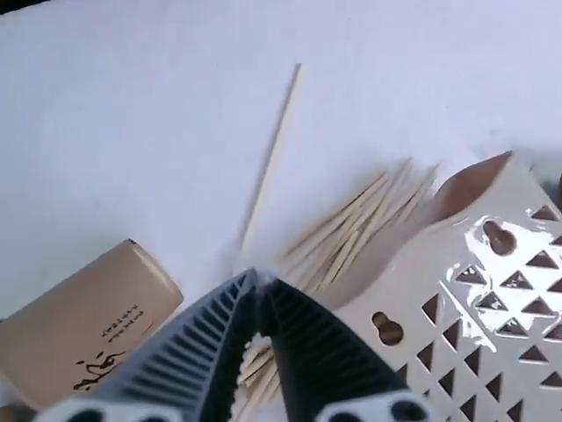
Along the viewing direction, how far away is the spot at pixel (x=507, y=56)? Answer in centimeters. 26.9
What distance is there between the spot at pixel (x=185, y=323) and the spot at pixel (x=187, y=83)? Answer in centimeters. 23.0
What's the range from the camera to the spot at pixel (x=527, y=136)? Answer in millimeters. 260
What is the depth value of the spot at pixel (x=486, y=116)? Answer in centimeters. 26.4
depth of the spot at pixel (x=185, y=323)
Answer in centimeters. 10.2
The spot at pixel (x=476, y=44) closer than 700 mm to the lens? yep
